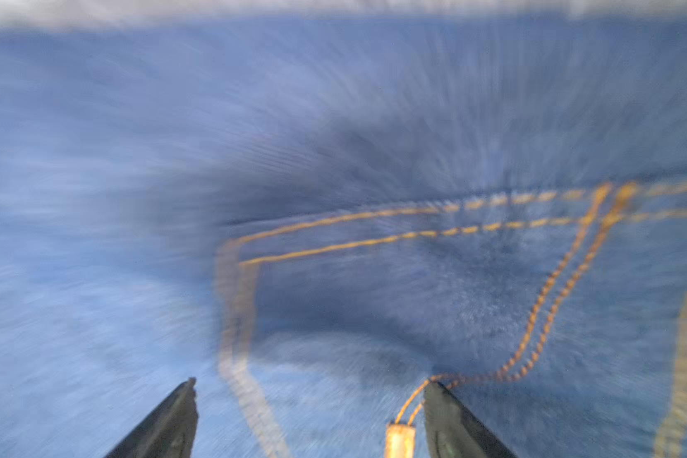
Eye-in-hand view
(1) Along the approach direction, how far must the gripper still advance to reach the denim? Use cm. No need to be exact.
Solution: 6
(2) For the denim, what's the left/right correction for the gripper? Use cm. No need to be exact. Use signs: + is right.
Solution: -8
